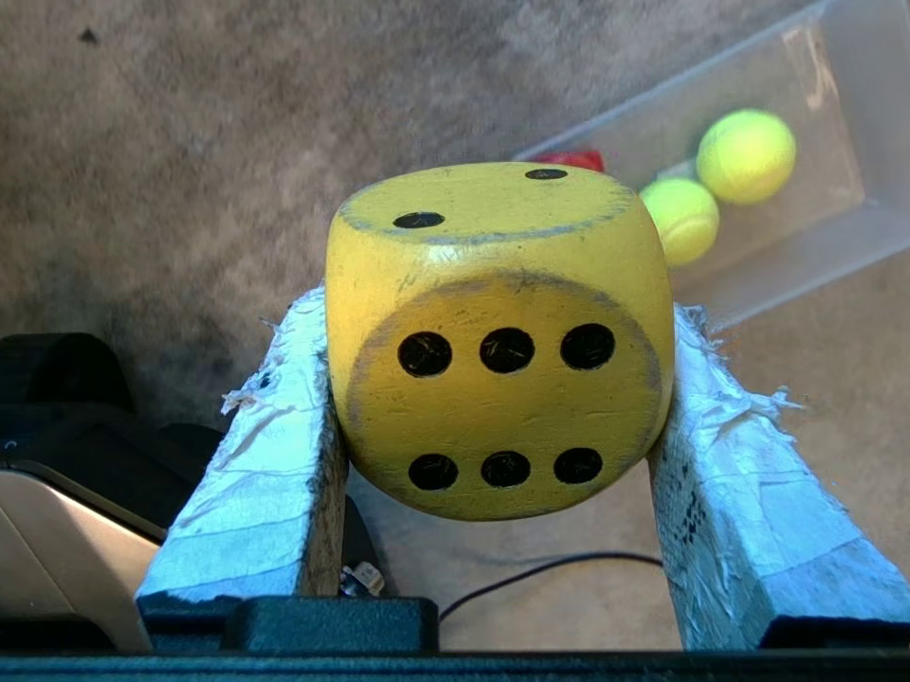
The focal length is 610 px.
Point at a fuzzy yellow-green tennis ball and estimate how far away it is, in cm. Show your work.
Position in the image: (747, 145)
Endpoints: (714, 124), (779, 189)
Size in pixels = √((779 − 714)² + (189 − 124)²) = 92 px
True size ≈ 6.5 cm
Distance = focal length × true size ÷ size in pixels = 610 × 6.5 ÷ 92 = 43.1 cm
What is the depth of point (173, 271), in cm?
51.8
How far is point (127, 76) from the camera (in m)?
0.468
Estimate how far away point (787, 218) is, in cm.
49.4
